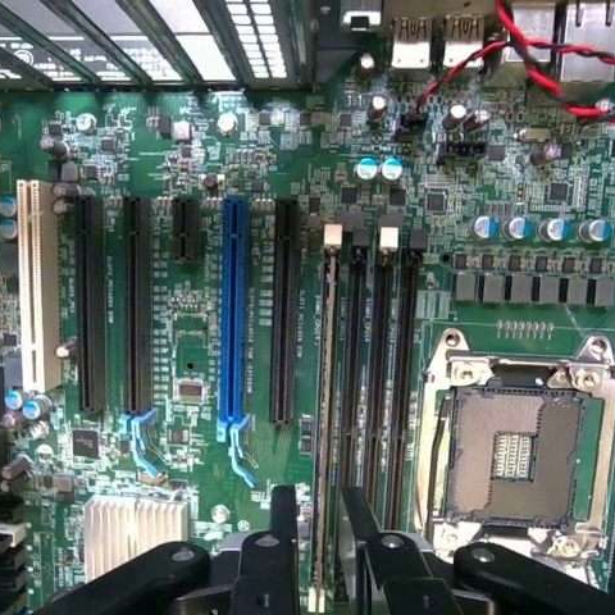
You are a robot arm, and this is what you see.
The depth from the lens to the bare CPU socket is 0.21 m.
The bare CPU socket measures 0.05 m across.
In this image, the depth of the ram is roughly 0.21 m.
